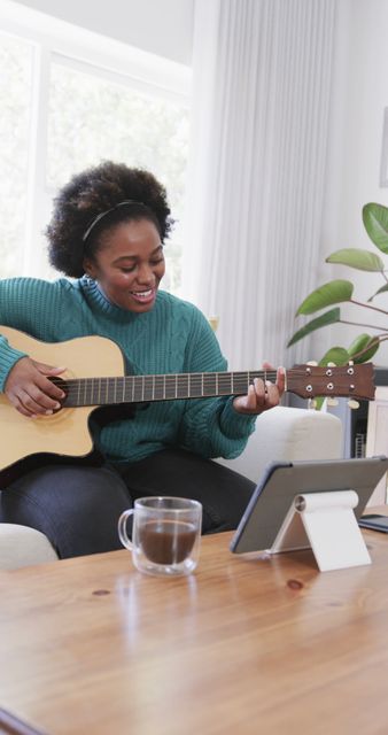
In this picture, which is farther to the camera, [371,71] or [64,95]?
[371,71]

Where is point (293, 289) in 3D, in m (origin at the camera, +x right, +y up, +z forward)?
(0.44, 0.34, 4.04)

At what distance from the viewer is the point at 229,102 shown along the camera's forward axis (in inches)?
141

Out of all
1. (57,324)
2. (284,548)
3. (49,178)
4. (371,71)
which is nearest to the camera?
(284,548)

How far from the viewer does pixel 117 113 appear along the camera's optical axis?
3.57 metres

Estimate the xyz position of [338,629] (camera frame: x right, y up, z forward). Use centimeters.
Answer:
(15, -27, 94)

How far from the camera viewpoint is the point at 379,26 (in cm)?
409

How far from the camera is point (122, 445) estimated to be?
1.92 meters

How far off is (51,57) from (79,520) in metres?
2.24

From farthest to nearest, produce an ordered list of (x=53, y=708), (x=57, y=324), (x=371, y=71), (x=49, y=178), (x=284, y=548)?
(x=371, y=71) > (x=49, y=178) > (x=57, y=324) > (x=284, y=548) > (x=53, y=708)

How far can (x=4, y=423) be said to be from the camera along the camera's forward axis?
1831 millimetres

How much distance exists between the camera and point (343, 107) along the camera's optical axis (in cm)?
420

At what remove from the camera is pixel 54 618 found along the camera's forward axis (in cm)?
92

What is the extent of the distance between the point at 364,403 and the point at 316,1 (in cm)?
179

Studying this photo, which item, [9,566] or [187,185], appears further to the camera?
[187,185]

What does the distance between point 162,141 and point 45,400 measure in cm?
218

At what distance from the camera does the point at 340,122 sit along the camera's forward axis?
13.7 ft

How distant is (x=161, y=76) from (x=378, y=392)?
153 centimetres

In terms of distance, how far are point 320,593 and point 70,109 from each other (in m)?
2.70

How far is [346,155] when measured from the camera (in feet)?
13.9

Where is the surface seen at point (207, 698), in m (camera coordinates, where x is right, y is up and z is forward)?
(0.01, -0.27, 0.73)

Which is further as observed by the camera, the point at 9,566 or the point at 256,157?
the point at 256,157

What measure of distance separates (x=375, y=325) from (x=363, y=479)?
2841 millimetres
